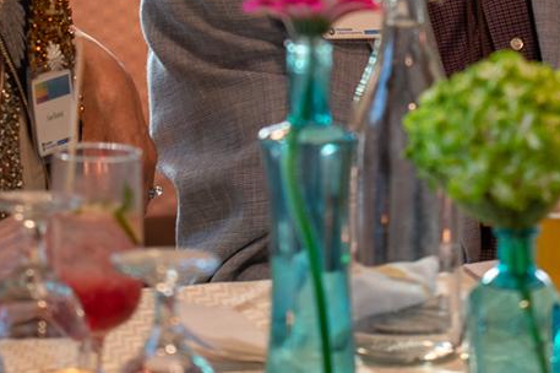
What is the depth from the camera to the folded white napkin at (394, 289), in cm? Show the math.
Opposite edges: (350, 293), (437, 284)
Physical size parallel to the image plane: about 6.4 cm
Apparent size = sqrt((437 - 350)^2 + (293 - 284)^2) = 87 px
Focal length: about 3620 px
Distance = focal length * physical size / apparent size = 3620 * 6.4 / 87 = 266.3 cm
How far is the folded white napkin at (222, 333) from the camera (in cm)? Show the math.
Opposite edges: (179, 321), (266, 332)
Physical size parallel to the image plane: about 6.6 cm
Apparent size = sqrt((266 - 179)^2 + (332 - 321)^2) = 88 px
Distance = focal length * physical size / apparent size = 3620 * 6.6 / 88 = 271.5 cm
